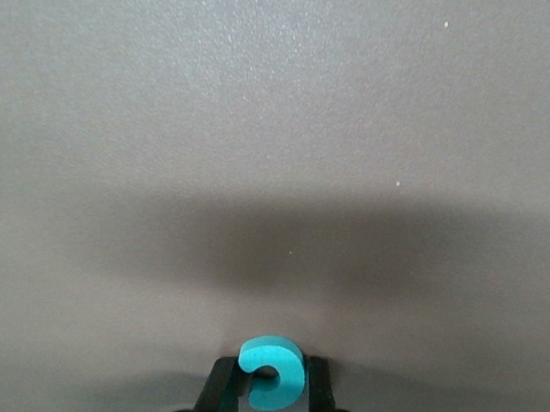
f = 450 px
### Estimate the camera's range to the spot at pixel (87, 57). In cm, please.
~14.2 centimetres

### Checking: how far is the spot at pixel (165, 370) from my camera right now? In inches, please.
~6.2 inches

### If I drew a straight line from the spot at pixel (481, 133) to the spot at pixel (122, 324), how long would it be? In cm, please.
~13.6 centimetres

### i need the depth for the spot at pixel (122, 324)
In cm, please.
~15.6 centimetres

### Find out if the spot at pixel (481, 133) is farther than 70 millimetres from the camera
yes

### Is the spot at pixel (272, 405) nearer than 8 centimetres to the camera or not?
no

